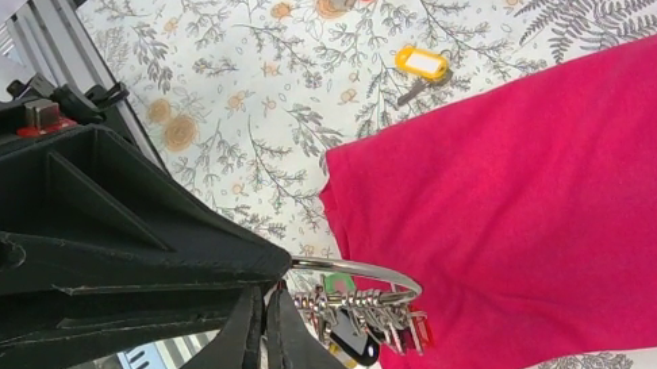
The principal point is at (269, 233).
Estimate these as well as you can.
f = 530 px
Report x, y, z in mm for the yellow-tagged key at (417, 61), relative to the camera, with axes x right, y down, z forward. (130, -152, 466)
